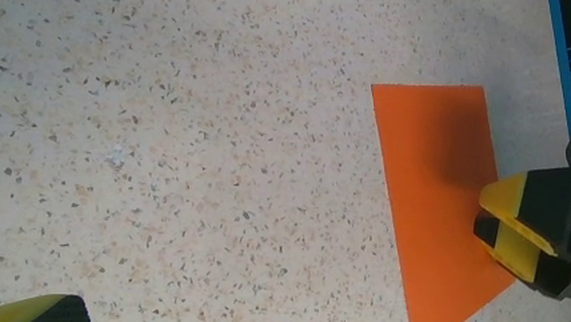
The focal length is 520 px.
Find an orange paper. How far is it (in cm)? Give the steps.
Location: (432, 126)
Opposite edges: (427, 87), (464, 320)
Apparent size = sqrt((464 - 427)^2 + (320 - 87)^2) = 236 px
True size: about 18.9 cm
Distance = focal length * true size / apparent size = 520 * 18.9 / 236 = 41.6 cm
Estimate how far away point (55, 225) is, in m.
0.191
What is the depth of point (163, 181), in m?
0.229
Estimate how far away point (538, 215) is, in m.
0.346
